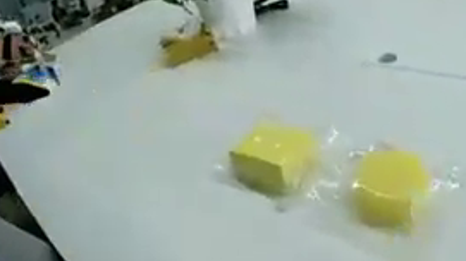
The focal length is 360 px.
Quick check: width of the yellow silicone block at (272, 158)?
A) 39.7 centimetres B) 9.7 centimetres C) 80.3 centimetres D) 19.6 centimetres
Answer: B
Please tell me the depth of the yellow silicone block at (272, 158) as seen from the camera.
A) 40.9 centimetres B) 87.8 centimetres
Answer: A
